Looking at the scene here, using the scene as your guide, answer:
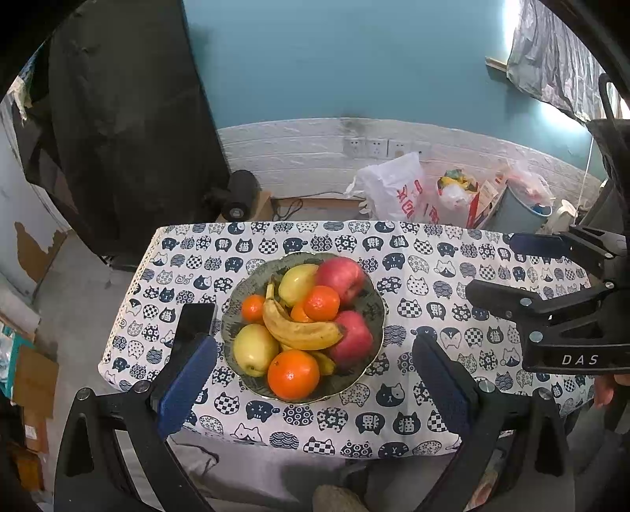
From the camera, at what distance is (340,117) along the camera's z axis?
74.3cm

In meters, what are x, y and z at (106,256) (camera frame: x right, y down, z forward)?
(-1.114, -0.048, 0.950)

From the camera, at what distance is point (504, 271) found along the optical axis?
381mm

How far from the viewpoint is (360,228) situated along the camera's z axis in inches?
18.22

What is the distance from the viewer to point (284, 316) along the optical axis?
32.1 centimetres

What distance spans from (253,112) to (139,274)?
69.1 cm

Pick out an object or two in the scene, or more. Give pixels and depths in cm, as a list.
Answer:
- black speaker [238,196]: 86.3 cm
- black phone [194,319]: 39.6 cm
- banana [303,328]: 28.1 cm
- patterned bowl [376,311]: 33.0 cm

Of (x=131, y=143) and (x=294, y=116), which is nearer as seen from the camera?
(x=131, y=143)

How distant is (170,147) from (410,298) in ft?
2.468

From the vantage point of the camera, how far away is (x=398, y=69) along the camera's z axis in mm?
556

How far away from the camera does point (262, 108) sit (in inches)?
29.12

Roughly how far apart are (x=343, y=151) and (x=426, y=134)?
0.332m

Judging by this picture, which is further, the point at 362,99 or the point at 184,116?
the point at 362,99

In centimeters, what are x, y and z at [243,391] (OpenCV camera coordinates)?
(-10.5, 18.7, 31.5)

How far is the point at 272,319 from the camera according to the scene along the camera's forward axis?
0.318 meters

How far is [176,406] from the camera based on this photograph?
0.069 m

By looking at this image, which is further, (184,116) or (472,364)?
(184,116)

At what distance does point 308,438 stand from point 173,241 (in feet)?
1.651
